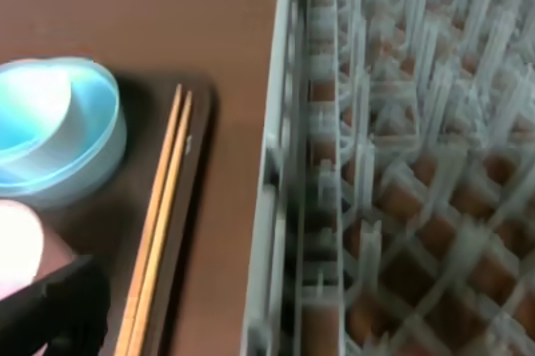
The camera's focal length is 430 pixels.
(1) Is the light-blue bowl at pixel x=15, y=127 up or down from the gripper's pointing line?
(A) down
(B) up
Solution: A
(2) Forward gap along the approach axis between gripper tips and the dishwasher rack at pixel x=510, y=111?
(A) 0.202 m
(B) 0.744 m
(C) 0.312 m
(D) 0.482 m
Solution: A
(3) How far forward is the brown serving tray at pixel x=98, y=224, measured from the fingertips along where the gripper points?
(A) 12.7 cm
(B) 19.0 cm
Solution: B
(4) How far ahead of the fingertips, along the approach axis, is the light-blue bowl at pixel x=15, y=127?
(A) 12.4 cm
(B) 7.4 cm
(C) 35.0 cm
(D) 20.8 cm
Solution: D
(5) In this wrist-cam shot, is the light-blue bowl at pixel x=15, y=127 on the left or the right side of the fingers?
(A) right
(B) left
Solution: B
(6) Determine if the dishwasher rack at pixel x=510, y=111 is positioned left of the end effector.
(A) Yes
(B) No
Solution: B
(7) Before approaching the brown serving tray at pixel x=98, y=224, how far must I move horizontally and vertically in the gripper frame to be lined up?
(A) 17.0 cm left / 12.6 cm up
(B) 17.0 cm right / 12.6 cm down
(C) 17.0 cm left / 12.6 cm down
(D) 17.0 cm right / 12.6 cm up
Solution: C
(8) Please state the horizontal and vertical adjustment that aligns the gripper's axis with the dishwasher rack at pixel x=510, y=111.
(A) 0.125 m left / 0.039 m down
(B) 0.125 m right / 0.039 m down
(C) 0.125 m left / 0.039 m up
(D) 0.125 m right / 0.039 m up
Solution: B
